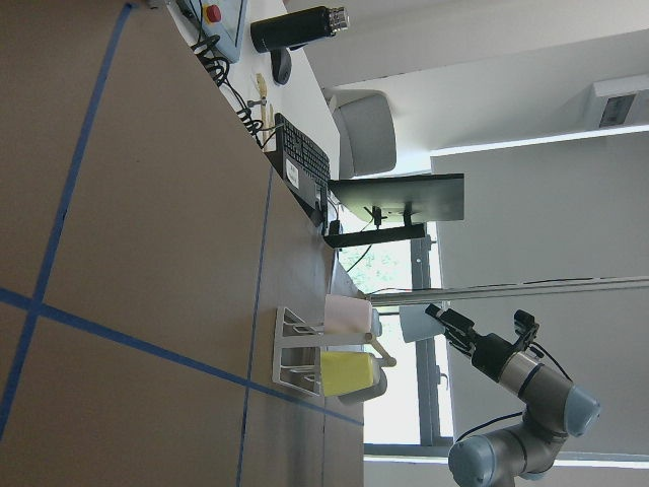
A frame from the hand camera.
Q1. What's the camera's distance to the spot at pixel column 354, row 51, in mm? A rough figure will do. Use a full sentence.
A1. The image puts the spot at pixel column 354, row 51 at a depth of 2442 mm.

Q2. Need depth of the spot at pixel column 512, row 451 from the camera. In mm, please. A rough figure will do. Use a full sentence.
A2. The spot at pixel column 512, row 451 appears at a camera distance of 772 mm.

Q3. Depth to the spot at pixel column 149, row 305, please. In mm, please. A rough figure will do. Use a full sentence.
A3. The spot at pixel column 149, row 305 sits 509 mm from the camera.

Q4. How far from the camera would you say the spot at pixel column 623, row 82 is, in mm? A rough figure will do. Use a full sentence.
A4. The depth at the spot at pixel column 623, row 82 is 2332 mm.

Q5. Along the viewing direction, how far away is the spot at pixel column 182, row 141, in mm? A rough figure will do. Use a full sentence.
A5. The spot at pixel column 182, row 141 appears at a camera distance of 599 mm.

